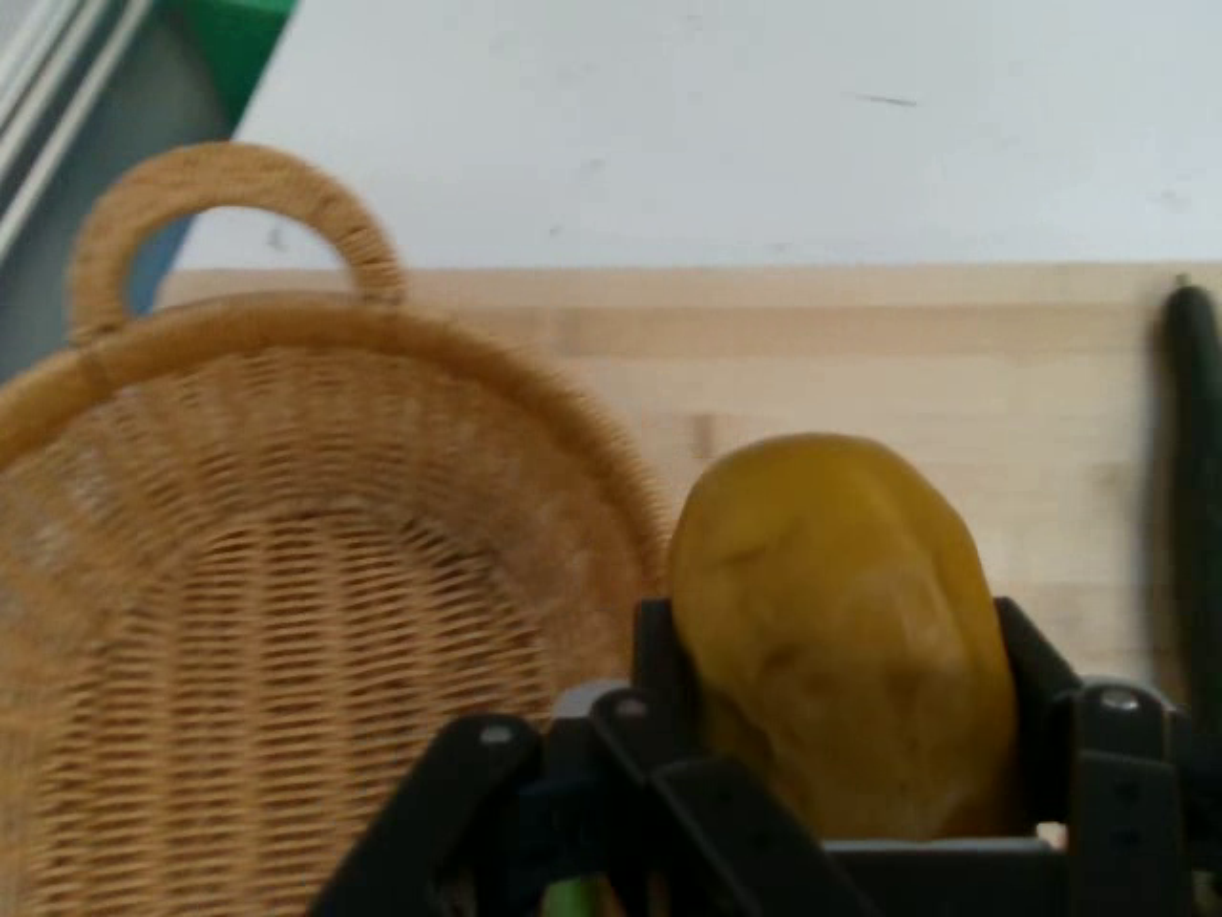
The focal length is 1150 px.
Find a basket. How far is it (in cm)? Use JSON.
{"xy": [289, 591], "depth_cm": 40.3}
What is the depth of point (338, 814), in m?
0.368
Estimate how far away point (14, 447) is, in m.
0.371
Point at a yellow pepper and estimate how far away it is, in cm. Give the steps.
Location: (837, 631)
Edges: (700, 677), (996, 610)
Size in pixels = sqrt((996 - 700)^2 + (677 - 610)^2) = 303 px
Physical size ≈ 4.1 cm
Depth = focal length * physical size / size in pixels = 1150 * 4.1 / 303 = 15.6 cm
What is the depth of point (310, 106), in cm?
51.7
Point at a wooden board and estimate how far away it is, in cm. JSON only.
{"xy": [841, 365], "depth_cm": 44.4}
